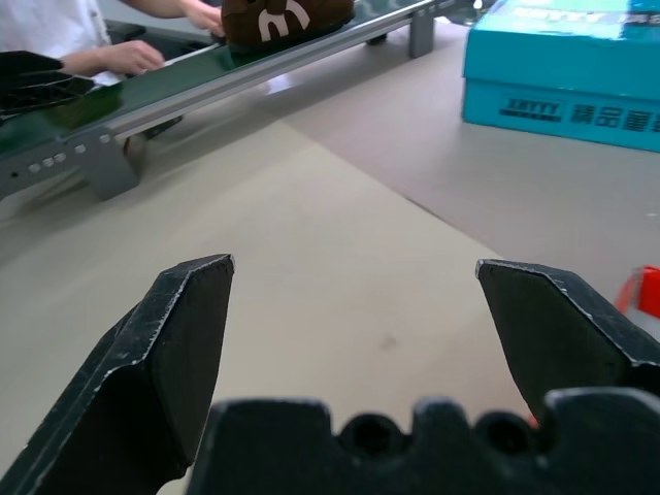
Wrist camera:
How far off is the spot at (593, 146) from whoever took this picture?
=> 372 millimetres
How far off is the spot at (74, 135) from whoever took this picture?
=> 343 millimetres
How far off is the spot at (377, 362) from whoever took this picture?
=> 222 millimetres
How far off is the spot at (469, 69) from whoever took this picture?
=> 390 millimetres
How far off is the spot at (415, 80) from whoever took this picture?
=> 523 millimetres
